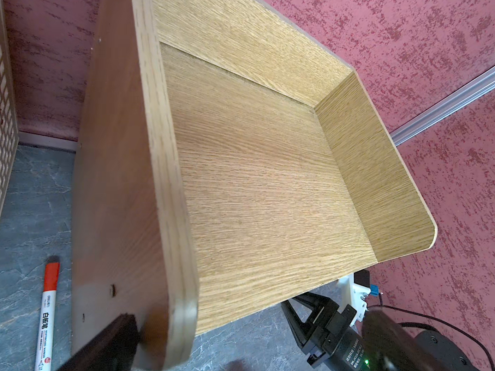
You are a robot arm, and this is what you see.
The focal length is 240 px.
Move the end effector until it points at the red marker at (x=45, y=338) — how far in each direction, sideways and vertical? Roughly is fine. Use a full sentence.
To point right at the red marker at (x=45, y=338), I need to shift 28 cm to the left and 23 cm down.
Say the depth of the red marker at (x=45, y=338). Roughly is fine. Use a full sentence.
The red marker at (x=45, y=338) lies at roughly 32 cm from the camera.
